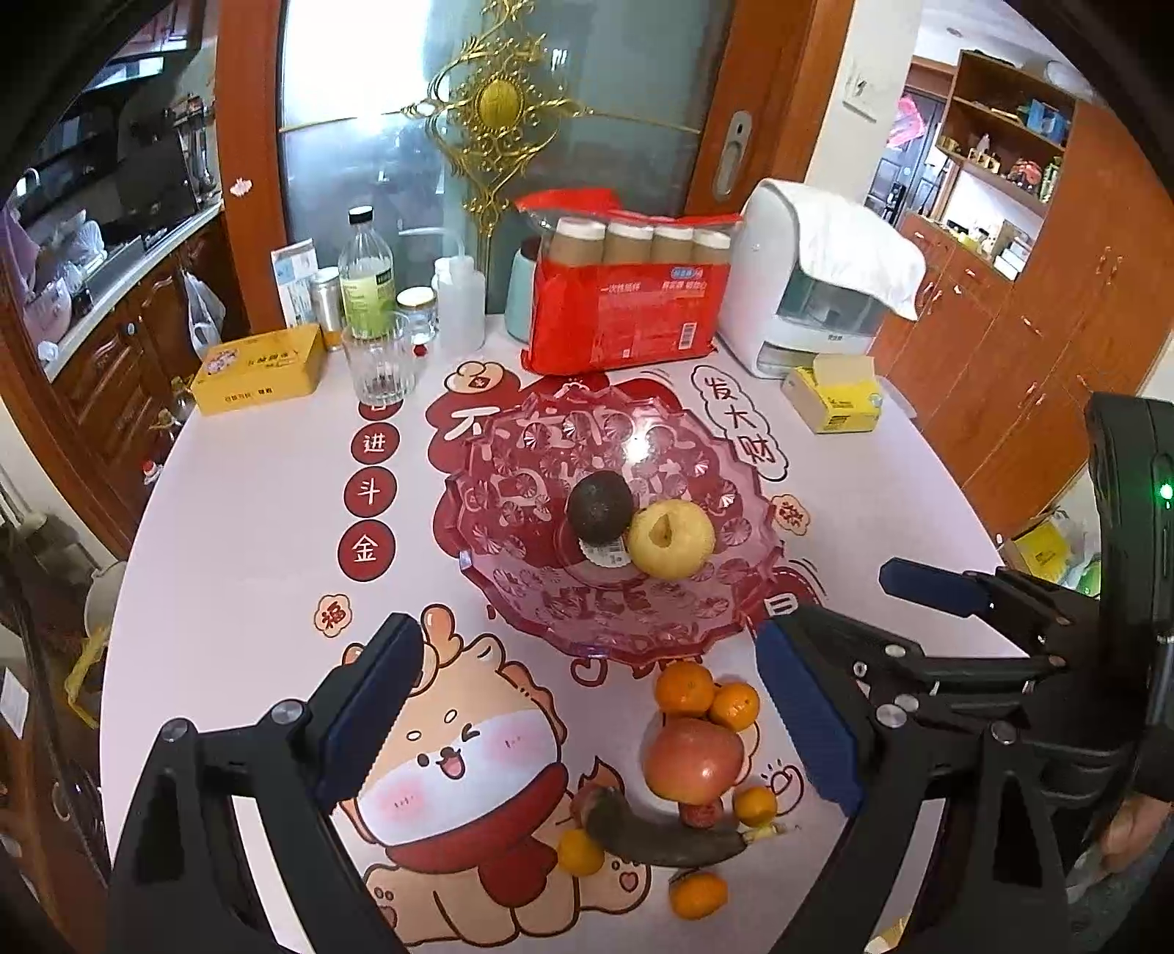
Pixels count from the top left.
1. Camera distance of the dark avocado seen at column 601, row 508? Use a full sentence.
The estimated depth of the dark avocado seen at column 601, row 508 from the camera is 37.3 cm.
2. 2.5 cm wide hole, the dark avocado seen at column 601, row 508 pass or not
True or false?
False.
